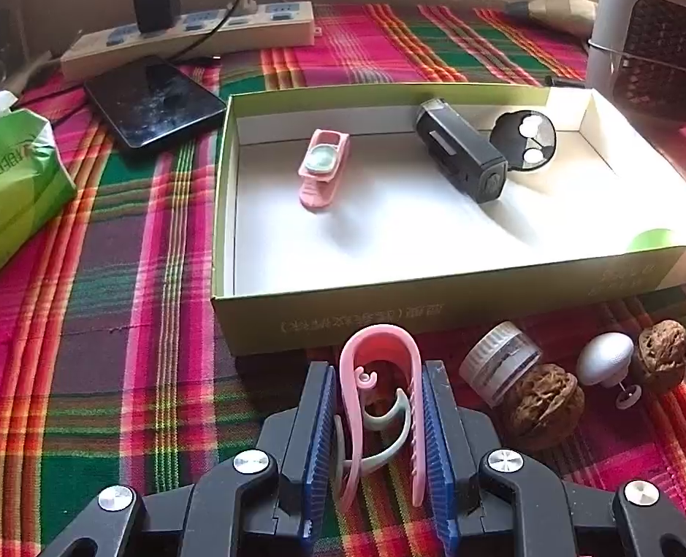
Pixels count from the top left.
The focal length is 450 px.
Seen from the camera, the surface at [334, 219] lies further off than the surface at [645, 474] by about 3.4 in.
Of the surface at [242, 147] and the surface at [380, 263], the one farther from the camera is the surface at [242, 147].
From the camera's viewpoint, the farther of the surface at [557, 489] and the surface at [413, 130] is the surface at [413, 130].
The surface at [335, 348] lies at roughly 6.8 in from the camera.
